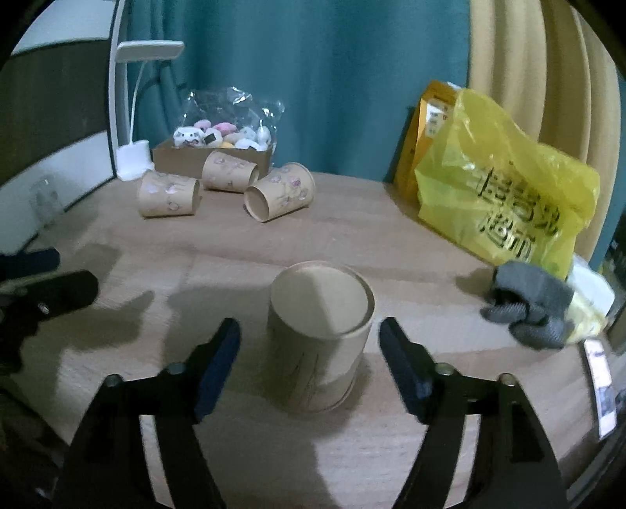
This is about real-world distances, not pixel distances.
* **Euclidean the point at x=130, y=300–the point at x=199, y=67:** 52 cm
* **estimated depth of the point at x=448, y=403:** 5 cm
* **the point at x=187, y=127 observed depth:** 38 cm
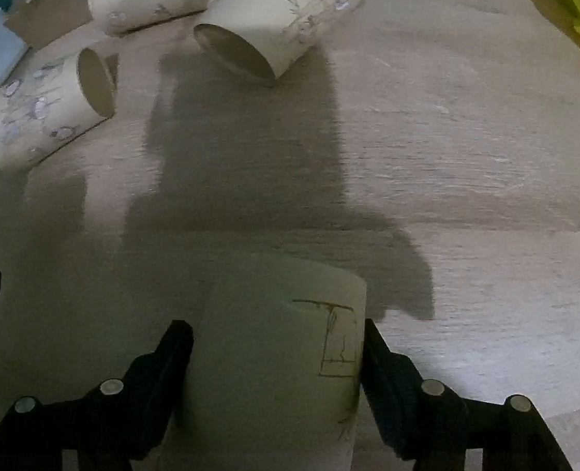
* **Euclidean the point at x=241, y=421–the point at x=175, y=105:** 17 cm
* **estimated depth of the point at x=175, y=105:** 17 cm
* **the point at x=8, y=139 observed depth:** 14 cm
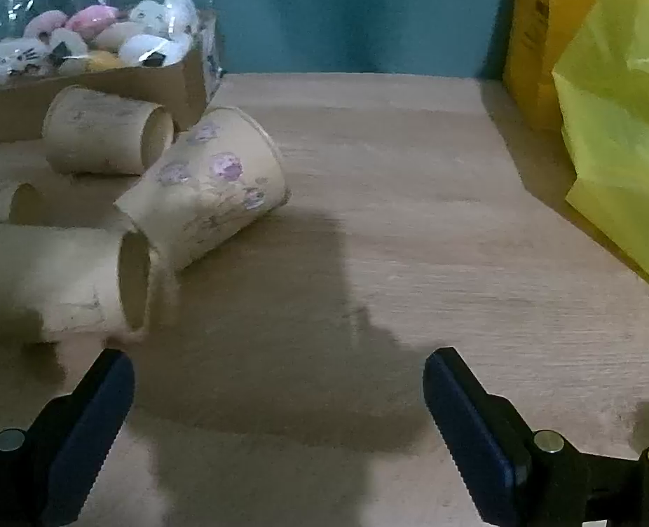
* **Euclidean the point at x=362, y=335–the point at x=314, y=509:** 9 cm
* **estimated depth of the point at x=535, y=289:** 22 cm
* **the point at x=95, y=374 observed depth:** 9 cm
